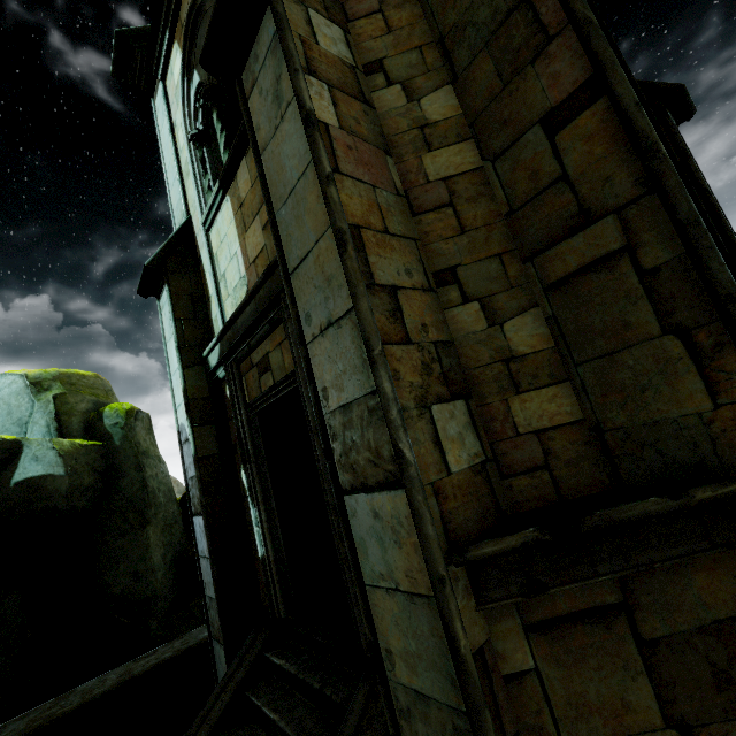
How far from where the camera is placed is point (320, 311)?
2537 millimetres

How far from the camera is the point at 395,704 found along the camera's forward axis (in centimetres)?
220

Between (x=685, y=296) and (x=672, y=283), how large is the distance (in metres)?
0.10

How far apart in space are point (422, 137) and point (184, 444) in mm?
5165

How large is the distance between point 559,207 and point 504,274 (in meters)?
0.53

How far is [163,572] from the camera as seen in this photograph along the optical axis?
7.73m

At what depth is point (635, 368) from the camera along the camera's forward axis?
2.21 m

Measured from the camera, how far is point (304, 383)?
11.5 feet

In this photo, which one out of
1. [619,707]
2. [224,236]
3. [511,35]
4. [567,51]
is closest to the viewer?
[619,707]

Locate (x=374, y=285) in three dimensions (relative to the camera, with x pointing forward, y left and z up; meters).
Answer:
(2.32, -0.04, 0.52)

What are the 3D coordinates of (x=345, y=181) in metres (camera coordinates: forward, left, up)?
(2.51, 0.15, 1.27)

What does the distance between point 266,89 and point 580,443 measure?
11.6 ft

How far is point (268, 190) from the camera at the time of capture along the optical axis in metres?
2.99

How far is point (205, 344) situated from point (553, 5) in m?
5.41

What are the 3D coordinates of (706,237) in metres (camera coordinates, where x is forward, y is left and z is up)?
(1.89, -1.74, 0.67)

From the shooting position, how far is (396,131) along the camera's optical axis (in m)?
3.02

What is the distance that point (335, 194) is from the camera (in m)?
2.33

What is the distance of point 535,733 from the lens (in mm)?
1839

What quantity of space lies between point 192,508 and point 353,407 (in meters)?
4.47

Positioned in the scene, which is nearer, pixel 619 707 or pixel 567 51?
pixel 619 707

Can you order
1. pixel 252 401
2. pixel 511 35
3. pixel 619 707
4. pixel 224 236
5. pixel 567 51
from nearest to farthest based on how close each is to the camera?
pixel 619 707
pixel 567 51
pixel 511 35
pixel 252 401
pixel 224 236

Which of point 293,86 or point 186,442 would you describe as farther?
point 186,442

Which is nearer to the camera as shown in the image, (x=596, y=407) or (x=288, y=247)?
(x=596, y=407)
